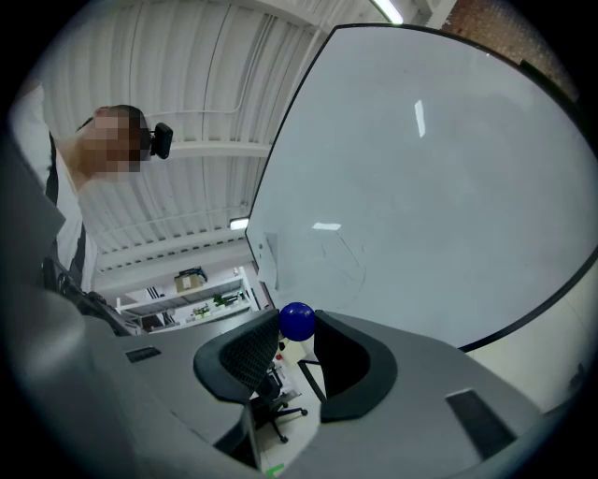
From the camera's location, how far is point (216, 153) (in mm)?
1379

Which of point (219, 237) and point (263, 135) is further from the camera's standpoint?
point (219, 237)

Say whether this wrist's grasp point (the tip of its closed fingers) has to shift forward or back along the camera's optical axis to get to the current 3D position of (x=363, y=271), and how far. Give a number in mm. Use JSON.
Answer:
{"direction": "forward", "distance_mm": 249}

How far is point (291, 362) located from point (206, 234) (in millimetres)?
2753

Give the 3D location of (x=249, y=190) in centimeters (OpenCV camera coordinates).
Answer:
(-86.0, -83.4, 229.4)

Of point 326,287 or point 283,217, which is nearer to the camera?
point 326,287

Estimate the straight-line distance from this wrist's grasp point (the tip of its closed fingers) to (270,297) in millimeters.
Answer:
819

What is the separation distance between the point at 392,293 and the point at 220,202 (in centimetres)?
256.9

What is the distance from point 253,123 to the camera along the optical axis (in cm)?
144.4

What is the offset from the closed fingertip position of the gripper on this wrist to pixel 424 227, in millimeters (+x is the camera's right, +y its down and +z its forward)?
(263, -75, 125)

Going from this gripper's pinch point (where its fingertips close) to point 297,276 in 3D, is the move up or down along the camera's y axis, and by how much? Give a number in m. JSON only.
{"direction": "down", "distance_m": 0.109}

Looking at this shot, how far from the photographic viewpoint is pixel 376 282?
1.075 ft

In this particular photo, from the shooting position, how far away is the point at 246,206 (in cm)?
256.6

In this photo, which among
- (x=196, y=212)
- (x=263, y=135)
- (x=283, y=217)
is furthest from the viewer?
(x=196, y=212)

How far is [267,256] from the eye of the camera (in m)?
0.784

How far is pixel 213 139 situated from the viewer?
4.497ft

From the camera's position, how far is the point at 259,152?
5.361 ft

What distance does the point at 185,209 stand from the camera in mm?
1891

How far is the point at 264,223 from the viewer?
77.7cm

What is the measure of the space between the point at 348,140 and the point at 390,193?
0.616 feet

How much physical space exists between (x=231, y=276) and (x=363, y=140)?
125.65 inches

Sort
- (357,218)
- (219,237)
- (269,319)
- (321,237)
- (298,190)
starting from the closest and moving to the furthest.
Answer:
(269,319)
(357,218)
(321,237)
(298,190)
(219,237)

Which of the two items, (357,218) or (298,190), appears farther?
(298,190)

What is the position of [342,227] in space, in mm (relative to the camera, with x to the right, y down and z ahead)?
(124, -31, 392)

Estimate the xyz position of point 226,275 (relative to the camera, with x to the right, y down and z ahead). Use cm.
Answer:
(-155.8, 79.5, 280.4)

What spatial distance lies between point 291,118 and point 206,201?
2.116 metres

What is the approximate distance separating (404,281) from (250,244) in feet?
3.109
